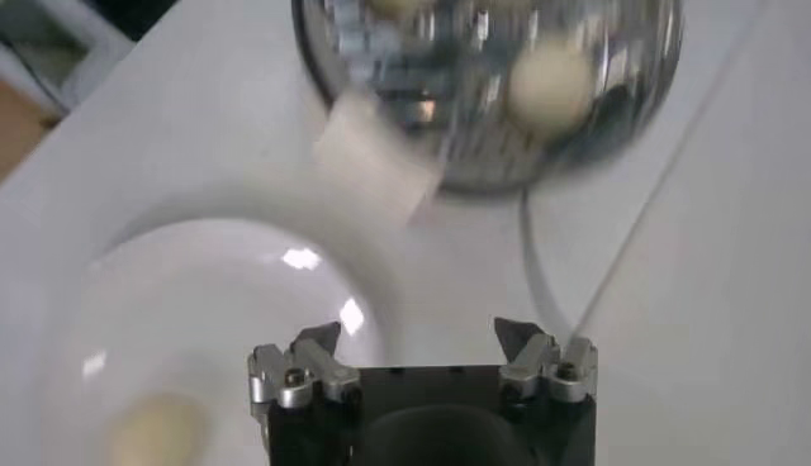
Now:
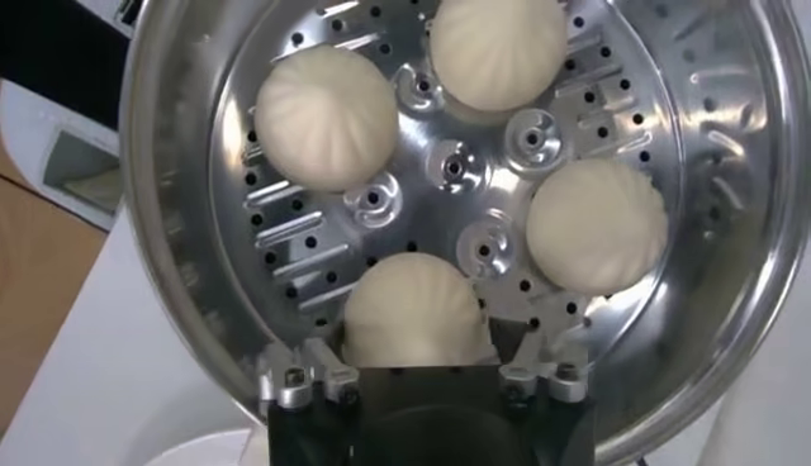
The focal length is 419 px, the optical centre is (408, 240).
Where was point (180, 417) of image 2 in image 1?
[173, 213]
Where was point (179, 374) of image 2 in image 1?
[181, 176]
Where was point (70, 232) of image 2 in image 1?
out of view
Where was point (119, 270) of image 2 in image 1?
[144, 72]
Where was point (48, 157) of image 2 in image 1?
out of view
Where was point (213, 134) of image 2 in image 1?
out of view
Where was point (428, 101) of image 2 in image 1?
out of view
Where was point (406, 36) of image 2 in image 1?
out of view
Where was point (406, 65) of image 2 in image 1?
out of view
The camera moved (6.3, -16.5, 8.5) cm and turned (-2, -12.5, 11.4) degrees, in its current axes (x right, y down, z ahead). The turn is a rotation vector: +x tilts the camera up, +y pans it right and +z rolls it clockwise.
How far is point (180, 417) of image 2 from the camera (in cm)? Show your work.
Same point in image 1: (173, 213)
Lens distortion: small
Corrected for the turn = (173, 213) rotated by (2, 12.5, -11.4) degrees = (279, 236)
Shift in y = 236 - 417 = -181 px
Pixels from centre = 236 - 240 = -4 px
Depth = (focal length × move down - pixels from centre × move ahead) / shift = (419 × (-16.5) - (-4) × 8.5) / (-181) = (-6913.5 - (-34)) / (-181) = -6879.5 / (-181) = 38.0 cm
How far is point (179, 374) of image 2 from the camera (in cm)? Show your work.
Same point in image 1: (181, 176)
Lens distortion: small
Corrected for the turn = (181, 176) rotated by (2, 12.5, -11.4) degrees = (279, 201)
Shift in y = 201 - 374 = -173 px
Pixels from centre = 201 - 240 = -39 px
Depth = (focal length × move down - pixels from centre × move ahead) / shift = (419 × (-16.5) - (-39) × 8.5) / (-173) = (-6913.5 - (-331.5)) / (-173) = -6582 / (-173) = 38.0 cm
